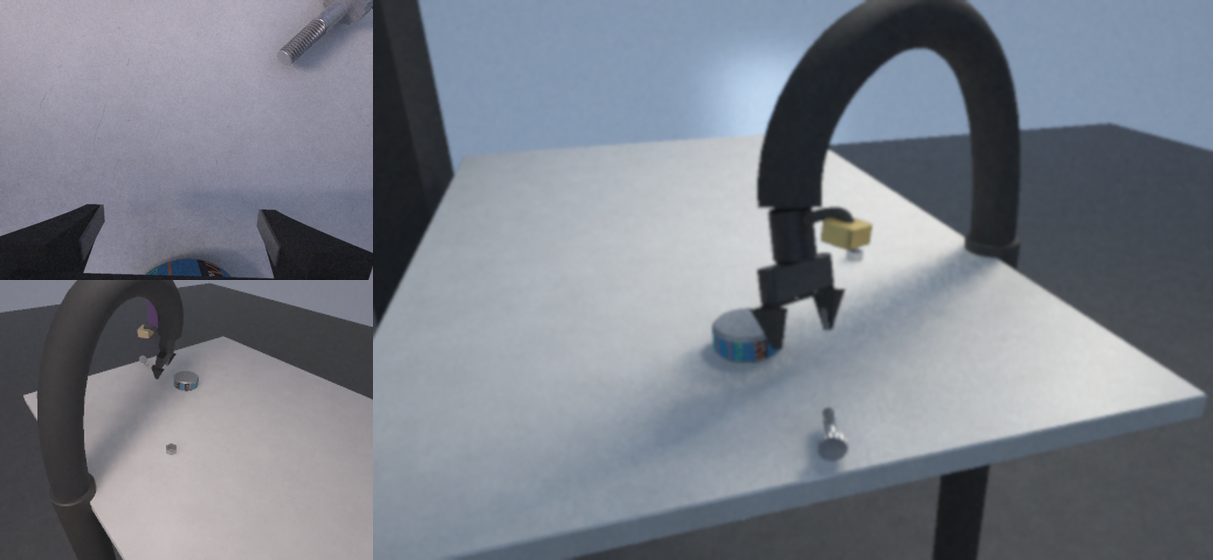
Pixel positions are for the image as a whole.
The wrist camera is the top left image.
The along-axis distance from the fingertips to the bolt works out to 5 cm.
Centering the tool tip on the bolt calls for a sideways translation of 9 cm to the right.
